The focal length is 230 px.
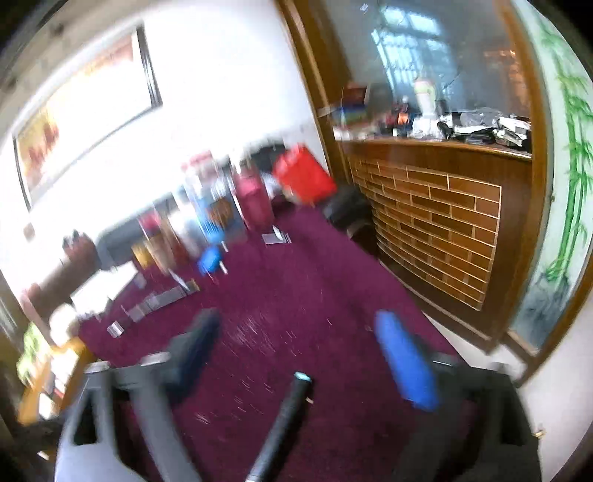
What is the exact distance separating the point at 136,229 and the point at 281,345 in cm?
165.6

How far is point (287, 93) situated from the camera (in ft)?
4.978

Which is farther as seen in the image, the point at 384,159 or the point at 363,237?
the point at 363,237

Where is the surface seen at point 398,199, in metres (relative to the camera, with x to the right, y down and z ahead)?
(0.444, -0.228, 0.927)

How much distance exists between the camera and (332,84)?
115.4cm

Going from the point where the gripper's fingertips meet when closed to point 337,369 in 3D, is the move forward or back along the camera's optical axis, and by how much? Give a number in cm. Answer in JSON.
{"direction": "forward", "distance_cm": 6.8}

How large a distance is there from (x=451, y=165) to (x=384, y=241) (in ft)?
2.119

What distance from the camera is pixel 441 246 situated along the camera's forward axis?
78.6cm

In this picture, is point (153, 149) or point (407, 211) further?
point (153, 149)

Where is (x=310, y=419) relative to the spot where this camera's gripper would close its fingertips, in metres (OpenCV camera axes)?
(0.009, 0.110, 0.029)

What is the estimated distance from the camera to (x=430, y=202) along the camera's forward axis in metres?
0.749

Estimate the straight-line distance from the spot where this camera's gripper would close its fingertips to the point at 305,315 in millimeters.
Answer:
150

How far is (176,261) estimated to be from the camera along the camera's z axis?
514 millimetres

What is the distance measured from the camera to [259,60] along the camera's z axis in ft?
4.315

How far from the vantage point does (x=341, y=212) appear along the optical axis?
1.123 meters

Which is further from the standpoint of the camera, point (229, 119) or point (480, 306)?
point (229, 119)

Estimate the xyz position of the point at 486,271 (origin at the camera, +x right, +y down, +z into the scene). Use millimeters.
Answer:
(683, 75, 618)

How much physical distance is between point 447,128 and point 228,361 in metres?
0.859

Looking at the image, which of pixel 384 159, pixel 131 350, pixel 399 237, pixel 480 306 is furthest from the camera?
pixel 399 237

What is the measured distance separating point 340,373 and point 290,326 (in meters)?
0.092

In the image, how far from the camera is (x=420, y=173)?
73.1 centimetres

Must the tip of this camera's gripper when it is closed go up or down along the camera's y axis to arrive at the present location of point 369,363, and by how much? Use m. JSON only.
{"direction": "down", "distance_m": 0.071}

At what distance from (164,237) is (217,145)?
4.470 feet

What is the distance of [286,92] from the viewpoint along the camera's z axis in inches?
59.49

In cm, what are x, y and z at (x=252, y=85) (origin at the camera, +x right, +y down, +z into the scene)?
(-36.1, -129.3, 141.5)

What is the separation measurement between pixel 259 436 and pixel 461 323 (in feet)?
3.322

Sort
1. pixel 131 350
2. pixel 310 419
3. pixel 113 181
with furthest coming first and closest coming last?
pixel 113 181, pixel 131 350, pixel 310 419
